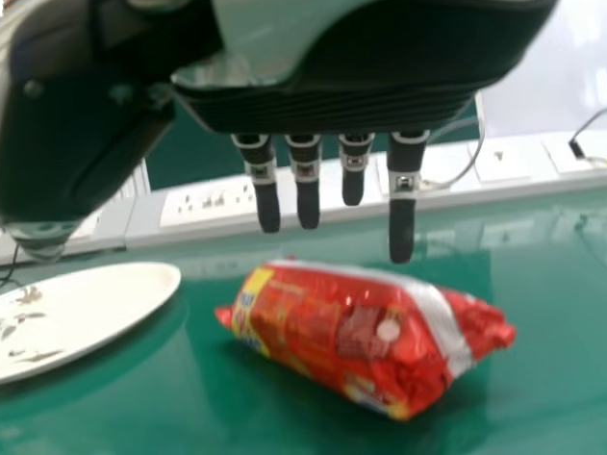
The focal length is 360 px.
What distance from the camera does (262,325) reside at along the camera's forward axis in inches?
7.13

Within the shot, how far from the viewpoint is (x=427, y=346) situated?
4.82 inches

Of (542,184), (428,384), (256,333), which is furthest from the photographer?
(542,184)

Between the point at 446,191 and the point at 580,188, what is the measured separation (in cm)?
19.9

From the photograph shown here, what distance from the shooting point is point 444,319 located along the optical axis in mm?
130

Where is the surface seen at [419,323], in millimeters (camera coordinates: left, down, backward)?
(-43, 36, -127)

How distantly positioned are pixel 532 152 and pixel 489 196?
0.109 metres

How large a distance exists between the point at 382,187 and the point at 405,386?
0.395 metres

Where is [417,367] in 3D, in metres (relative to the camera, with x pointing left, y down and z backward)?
(-0.040, 0.049, -0.118)

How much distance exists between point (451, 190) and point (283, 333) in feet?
1.172

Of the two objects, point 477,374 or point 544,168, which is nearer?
point 477,374

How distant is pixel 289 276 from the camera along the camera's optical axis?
18.5 centimetres

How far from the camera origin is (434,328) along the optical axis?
127mm

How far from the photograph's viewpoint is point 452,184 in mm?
451

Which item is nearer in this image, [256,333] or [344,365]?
[344,365]

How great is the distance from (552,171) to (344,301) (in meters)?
0.438

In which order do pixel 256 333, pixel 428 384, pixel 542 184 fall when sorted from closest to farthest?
pixel 428 384, pixel 256 333, pixel 542 184

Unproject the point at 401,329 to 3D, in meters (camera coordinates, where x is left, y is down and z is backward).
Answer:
(-0.035, 0.037, -0.125)

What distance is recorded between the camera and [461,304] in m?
0.134

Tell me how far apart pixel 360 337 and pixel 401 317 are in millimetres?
17

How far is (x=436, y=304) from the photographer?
0.434ft

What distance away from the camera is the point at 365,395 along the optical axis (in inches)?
4.99
